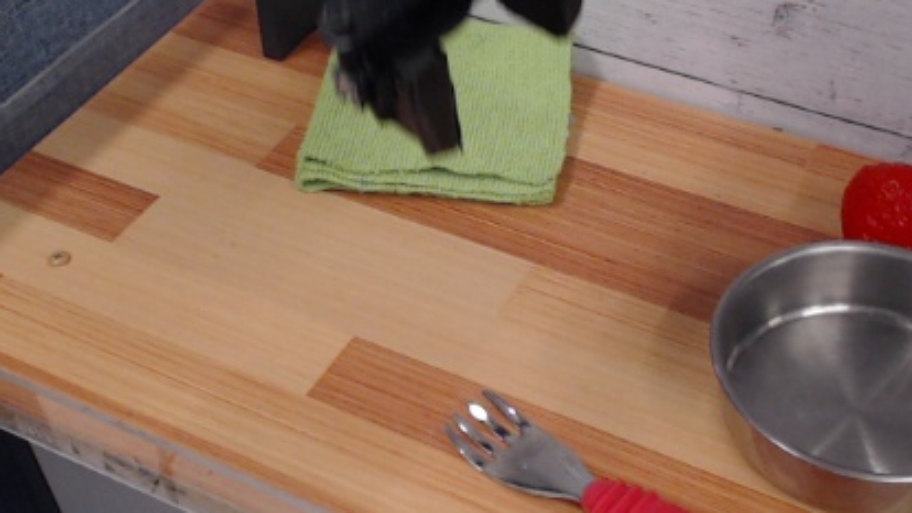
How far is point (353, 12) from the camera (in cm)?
33.4
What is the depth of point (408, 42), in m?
0.35
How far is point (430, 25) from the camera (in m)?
0.36
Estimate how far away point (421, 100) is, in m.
0.36
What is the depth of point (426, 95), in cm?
35.6
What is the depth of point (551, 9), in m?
0.41
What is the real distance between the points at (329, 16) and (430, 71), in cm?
3.1
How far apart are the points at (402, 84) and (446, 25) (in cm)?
2.4
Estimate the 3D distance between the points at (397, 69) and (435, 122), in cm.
2.7
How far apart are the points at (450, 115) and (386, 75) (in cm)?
2.8
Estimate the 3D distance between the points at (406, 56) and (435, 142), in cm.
3.9
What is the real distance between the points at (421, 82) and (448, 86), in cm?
1.5
